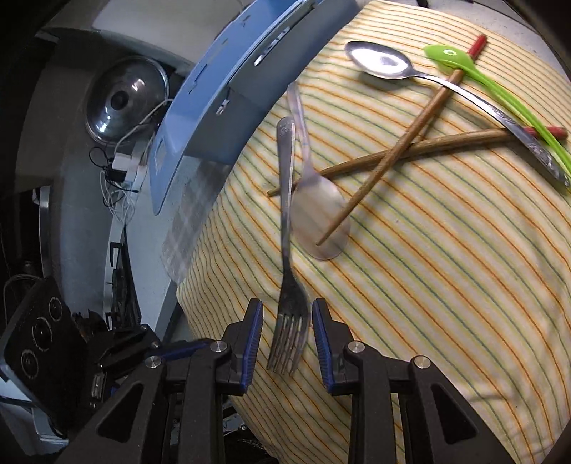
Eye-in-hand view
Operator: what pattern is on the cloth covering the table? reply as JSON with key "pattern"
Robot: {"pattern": "stripes"}
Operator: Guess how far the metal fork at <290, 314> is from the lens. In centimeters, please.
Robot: 13.5
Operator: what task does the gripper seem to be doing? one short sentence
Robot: It seems to be picking up a fork from among the utensils on the table.
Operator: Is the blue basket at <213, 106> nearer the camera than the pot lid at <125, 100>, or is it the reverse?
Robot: blue basket
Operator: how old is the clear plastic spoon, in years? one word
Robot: Unknown
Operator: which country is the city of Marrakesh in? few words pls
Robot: Morocco
